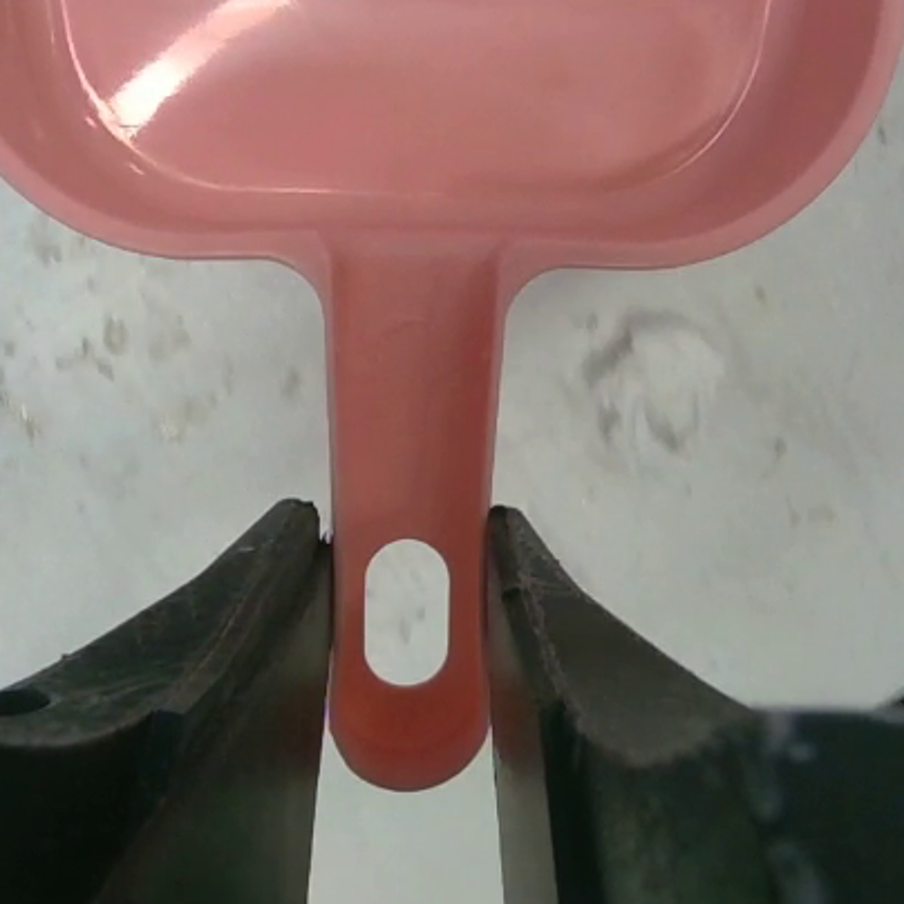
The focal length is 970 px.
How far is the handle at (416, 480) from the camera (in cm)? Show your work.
Physical span ~ 7.7 cm
Edge pixels: (416, 253), (416, 788)
Span in the image = 788 - 253 = 535 px
Distance = focal length * physical span / span in the image = 970 * 7.7 / 535 = 14.0 cm
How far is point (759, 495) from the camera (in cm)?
32.5
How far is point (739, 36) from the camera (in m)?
0.158
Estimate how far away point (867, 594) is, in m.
0.335
